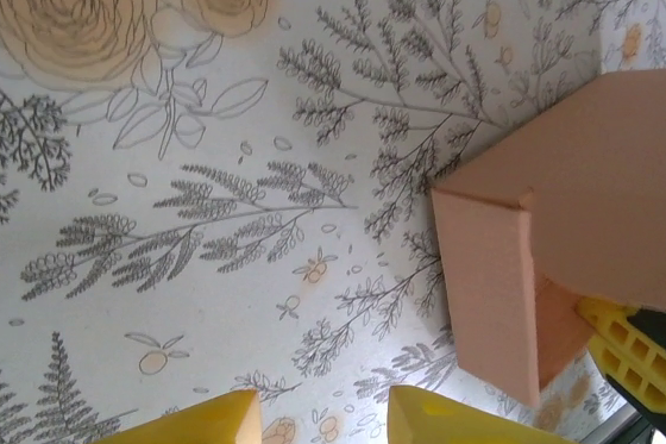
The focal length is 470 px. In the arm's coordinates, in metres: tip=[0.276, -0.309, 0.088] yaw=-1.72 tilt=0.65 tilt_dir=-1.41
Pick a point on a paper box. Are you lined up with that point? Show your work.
Paper box: pixel (576, 207)
Spot straight below the gripper: (194, 303)
Offset right in the picture ≈ 0.105 m
Offset up in the picture ≈ 0.028 m
Picture right, in the arm's axes = (cos(yaw), sin(yaw)) = (cos(-1.72), sin(-1.72)) = (-0.149, -0.989)
Picture up, in the arm's axes = (-sin(yaw), cos(yaw)) = (0.989, -0.149)
Move = offset right × picture right + offset up × picture up = 0.105 × (-0.149, -0.989) + 0.028 × (0.989, -0.149) = (0.012, -0.108) m
Target = tip + move = (0.276, -0.309) + (0.012, -0.108) = (0.288, -0.417) m
Length of the move = √(0.012² + (-0.108)²) = 0.109 m
Lined up (within 0.02 m)? 0.109 ≥ 0.02, so no
